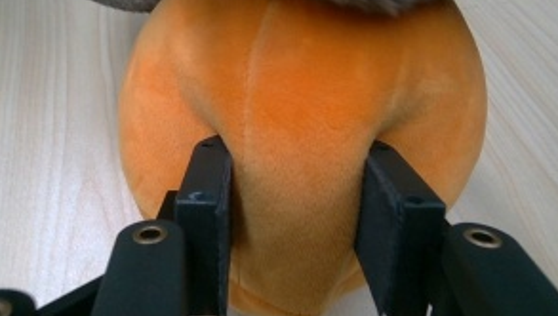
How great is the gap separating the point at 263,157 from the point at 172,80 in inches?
1.13

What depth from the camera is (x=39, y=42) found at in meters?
0.22

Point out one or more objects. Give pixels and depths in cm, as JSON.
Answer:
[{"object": "orange plush ball", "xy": [303, 109], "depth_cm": 8.2}]

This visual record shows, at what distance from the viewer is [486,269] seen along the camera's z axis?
0.204 feet

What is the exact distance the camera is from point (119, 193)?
0.18 meters

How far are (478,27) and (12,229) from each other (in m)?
0.30

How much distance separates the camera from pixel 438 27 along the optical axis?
0.09 m

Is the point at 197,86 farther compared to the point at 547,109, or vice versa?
the point at 547,109

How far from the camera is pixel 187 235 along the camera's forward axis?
2.80 inches

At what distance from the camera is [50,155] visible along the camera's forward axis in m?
0.18

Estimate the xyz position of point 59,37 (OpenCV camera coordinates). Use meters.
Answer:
(-0.125, -0.069, 0.224)

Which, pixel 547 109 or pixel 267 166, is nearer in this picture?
pixel 267 166

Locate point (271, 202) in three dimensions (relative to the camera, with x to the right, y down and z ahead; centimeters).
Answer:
(-0.2, 0.9, 8.6)

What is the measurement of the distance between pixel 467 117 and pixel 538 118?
0.17 m

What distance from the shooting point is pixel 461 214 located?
0.648 feet

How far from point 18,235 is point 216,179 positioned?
12.7cm

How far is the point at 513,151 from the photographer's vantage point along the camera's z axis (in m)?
0.22

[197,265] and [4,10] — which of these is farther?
[4,10]
